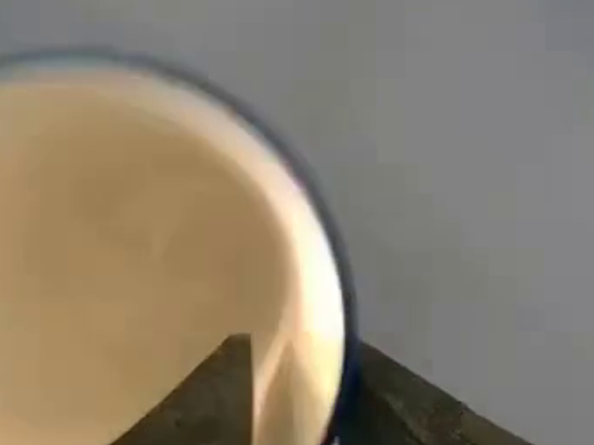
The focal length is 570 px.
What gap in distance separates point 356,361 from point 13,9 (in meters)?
0.163

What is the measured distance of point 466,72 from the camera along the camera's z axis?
203 mm

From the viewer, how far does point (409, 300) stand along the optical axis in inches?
7.69

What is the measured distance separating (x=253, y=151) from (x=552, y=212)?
0.462ft

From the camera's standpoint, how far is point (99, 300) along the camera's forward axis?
13.0cm

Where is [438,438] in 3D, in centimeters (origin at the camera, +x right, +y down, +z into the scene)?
(1.7, 2.5, 6.7)

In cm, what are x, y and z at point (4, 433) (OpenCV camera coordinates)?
(-5.6, 4.0, 10.1)

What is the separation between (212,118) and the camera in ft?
0.332

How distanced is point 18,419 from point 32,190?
0.151 feet

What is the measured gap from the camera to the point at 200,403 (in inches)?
2.88

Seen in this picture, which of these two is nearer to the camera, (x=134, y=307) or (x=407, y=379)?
(x=407, y=379)

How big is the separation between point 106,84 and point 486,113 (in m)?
0.143

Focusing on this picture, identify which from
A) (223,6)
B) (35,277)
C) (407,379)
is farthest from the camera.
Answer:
(223,6)

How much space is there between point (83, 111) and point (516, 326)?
0.528ft

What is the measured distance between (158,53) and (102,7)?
0.023 meters

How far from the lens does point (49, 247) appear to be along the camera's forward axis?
0.121m

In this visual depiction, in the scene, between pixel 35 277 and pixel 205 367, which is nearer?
pixel 205 367

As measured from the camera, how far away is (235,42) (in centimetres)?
19.1

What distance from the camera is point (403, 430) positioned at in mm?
70

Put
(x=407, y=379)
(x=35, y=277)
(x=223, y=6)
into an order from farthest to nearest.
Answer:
(x=223, y=6) > (x=35, y=277) > (x=407, y=379)

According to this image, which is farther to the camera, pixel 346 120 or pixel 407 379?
pixel 346 120

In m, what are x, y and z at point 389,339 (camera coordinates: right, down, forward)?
(0.031, 0.040, 0.194)

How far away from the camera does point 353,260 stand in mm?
194
